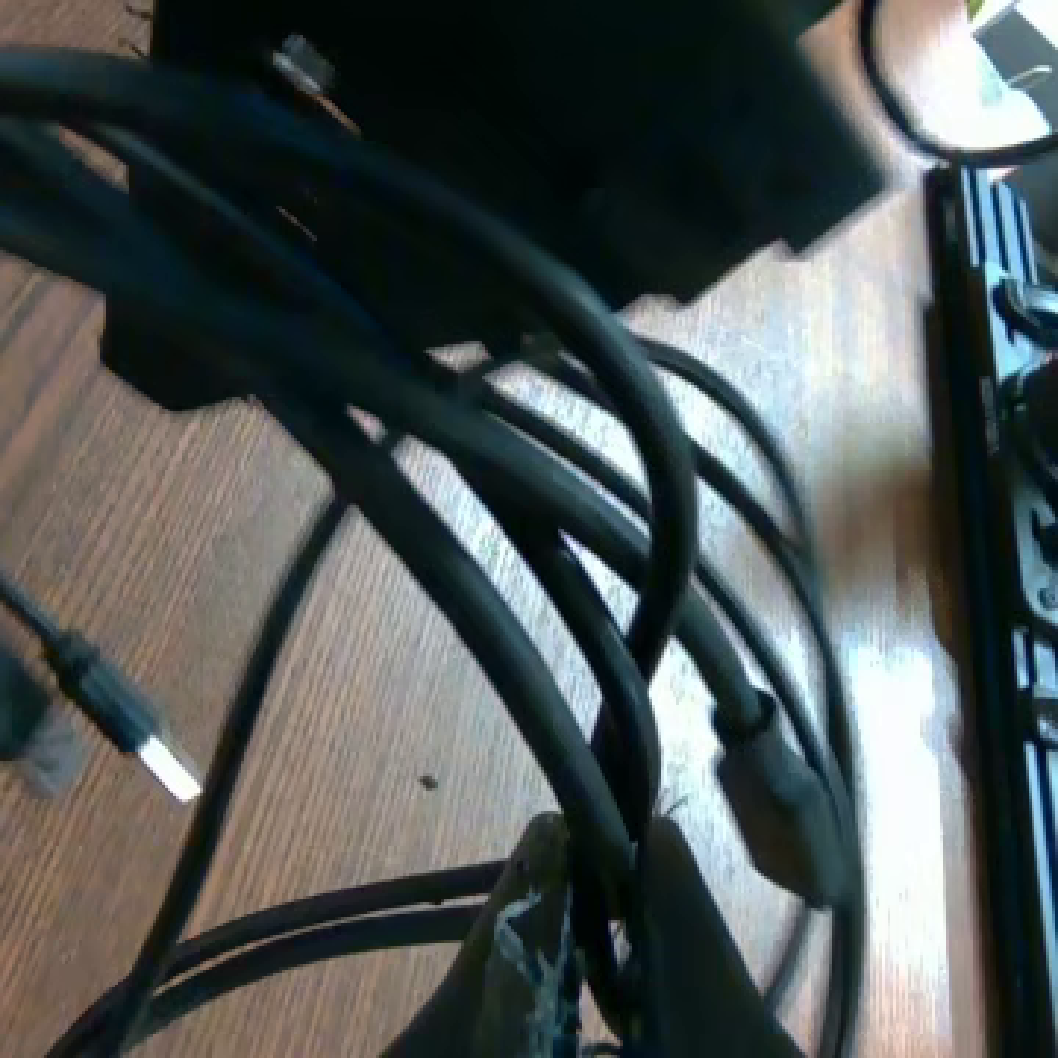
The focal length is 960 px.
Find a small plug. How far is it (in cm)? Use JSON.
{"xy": [89, 677], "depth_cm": 19.6}
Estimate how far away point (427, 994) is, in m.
0.212
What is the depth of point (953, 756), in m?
0.350
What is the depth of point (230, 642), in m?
0.217
